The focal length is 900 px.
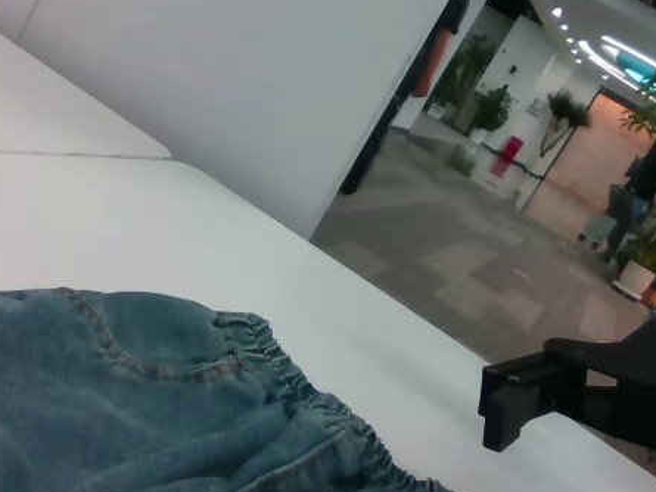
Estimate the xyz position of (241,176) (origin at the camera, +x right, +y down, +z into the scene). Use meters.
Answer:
(-0.084, -0.068, 0.870)

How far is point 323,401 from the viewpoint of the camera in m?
0.473

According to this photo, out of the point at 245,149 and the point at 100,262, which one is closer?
the point at 100,262

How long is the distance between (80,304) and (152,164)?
35.6 cm

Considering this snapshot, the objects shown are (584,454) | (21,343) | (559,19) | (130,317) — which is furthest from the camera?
(559,19)

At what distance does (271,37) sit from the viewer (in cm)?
84.6

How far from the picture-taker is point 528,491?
554mm

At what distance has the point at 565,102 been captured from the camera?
16.554ft

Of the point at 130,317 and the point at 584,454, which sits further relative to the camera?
the point at 584,454

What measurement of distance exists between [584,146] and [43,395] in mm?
4956

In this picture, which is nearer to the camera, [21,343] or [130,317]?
[21,343]

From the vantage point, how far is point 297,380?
49.4 centimetres

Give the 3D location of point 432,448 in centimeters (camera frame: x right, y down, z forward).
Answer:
(6.2, 12.0, 53.7)

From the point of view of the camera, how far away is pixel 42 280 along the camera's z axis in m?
0.478

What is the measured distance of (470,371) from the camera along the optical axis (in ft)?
2.305

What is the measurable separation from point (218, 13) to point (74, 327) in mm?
508

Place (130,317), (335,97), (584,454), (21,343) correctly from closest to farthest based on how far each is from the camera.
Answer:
(21,343) → (130,317) → (584,454) → (335,97)

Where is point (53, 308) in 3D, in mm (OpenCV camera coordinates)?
(-125, 28, 417)

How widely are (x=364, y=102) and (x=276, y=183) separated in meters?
0.116

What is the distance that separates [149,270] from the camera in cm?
56.4

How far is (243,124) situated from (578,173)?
446.9cm

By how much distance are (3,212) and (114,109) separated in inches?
15.16

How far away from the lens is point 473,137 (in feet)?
17.109
